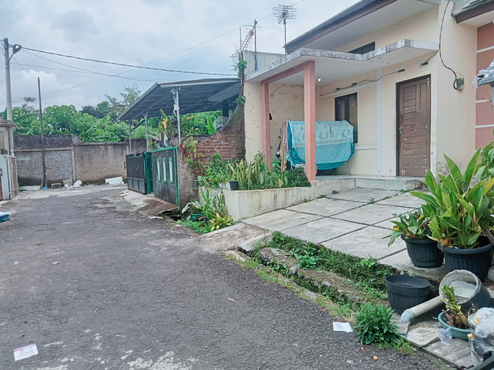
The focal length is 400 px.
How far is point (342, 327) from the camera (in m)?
3.371
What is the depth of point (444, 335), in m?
2.923
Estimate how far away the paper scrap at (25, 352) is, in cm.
309.8
